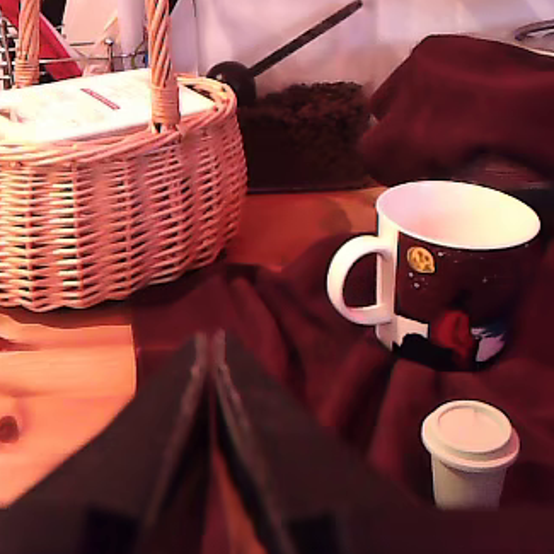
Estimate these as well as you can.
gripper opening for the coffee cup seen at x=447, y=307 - 87 mm
